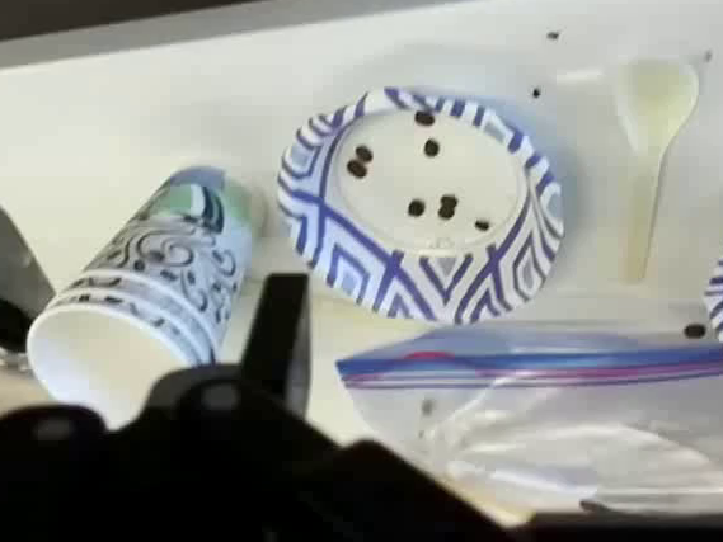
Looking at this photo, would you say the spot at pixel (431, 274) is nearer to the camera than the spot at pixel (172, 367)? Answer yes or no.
no
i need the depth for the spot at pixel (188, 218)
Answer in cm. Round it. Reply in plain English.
The depth is 48 centimetres.
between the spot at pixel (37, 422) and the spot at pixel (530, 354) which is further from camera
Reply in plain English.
The spot at pixel (530, 354) sits farther back.
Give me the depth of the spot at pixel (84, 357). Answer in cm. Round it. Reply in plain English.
Estimated at 46 centimetres.
